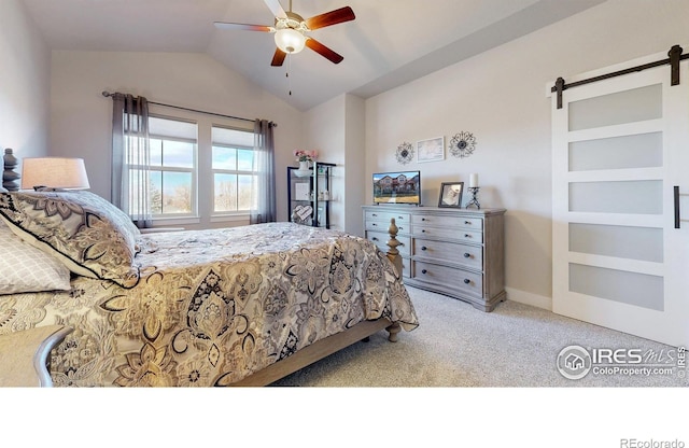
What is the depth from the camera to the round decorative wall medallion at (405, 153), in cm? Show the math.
Edges: (404, 141), (404, 164)
Real size parallel to the image plane ≈ 32.5 cm
Apparent size = 164 - 141 = 23 px
Focal length ≈ 260 px
Depth = focal length × real size / apparent size = 260 × 32.5 / 23 = 367.4 cm
